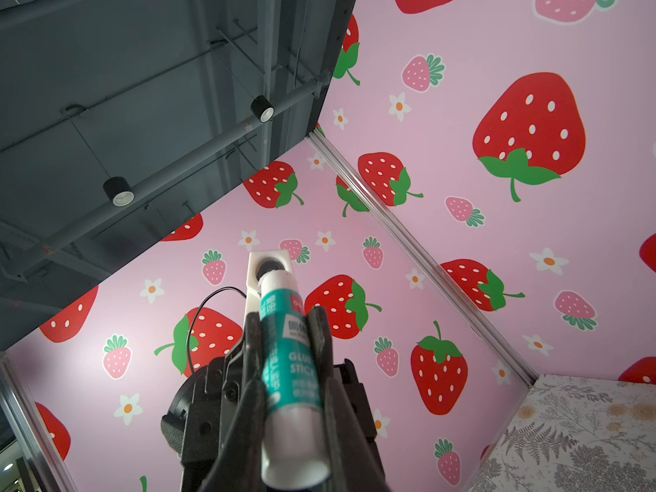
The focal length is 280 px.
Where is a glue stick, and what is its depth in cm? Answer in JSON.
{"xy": [295, 463], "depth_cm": 7.4}
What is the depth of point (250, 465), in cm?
6.5
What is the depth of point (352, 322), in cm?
77.3
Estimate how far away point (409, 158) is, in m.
0.702
